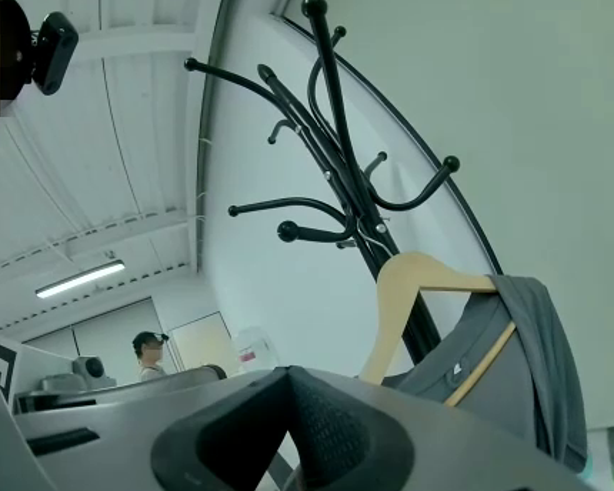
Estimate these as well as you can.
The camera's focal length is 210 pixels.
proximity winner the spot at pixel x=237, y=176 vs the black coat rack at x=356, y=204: The black coat rack at x=356, y=204.
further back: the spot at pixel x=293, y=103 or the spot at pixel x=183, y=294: The spot at pixel x=183, y=294.
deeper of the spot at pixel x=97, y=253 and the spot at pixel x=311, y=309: The spot at pixel x=97, y=253.
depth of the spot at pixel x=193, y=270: 3.642 m.
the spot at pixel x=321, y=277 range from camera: 0.920 m.
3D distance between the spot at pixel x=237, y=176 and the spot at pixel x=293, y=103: 1.113 m.
